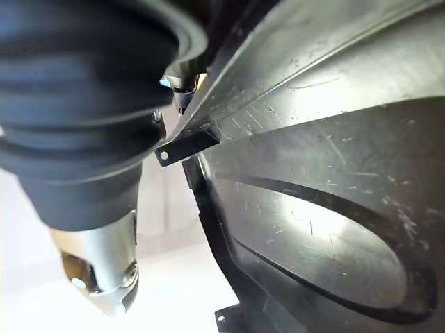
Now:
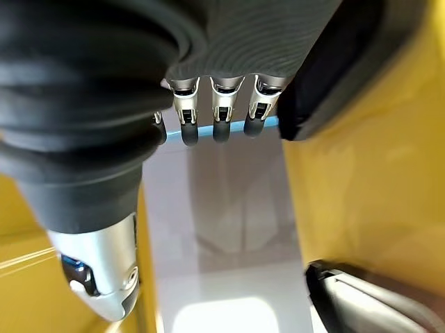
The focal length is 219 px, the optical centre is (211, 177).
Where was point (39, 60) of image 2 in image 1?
on the gripper
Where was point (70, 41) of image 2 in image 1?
on the gripper
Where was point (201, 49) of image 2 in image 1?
on the gripper
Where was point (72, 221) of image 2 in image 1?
on the gripper
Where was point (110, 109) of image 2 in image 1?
on the gripper
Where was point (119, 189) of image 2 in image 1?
on the gripper
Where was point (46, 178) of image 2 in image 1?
on the gripper
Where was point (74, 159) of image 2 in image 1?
on the gripper
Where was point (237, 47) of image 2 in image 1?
moved
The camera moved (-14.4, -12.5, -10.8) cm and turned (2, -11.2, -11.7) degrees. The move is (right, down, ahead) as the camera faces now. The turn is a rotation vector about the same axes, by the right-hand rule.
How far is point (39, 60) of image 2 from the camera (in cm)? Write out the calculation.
Same point in image 1: it moves with the camera, so can't triangulate
Estimated depth ≈ 4.5 cm
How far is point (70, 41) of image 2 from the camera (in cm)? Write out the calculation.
Same point in image 1: it moves with the camera, so can't triangulate
Estimated depth ≈ 4.5 cm
